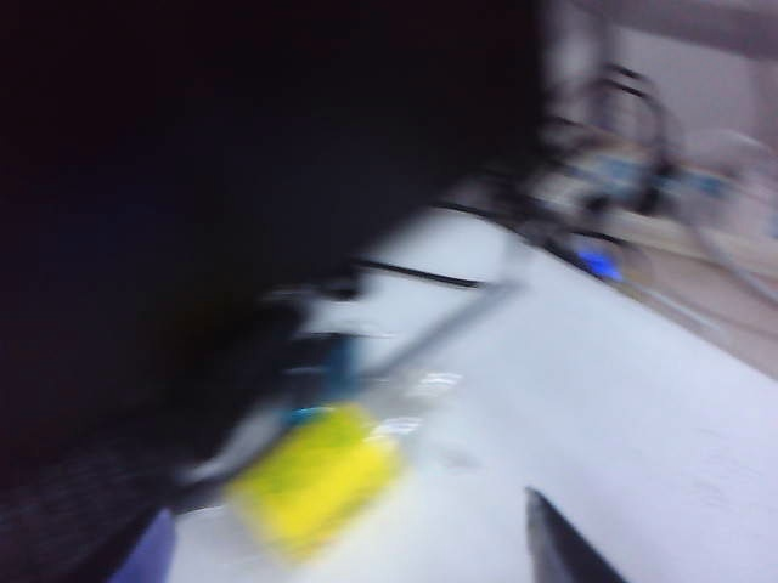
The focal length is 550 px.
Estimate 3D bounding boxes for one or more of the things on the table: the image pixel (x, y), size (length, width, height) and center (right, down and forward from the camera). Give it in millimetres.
yellow sponge: [299, 496], [90, 54, 59], [-41, 123, 347] mm

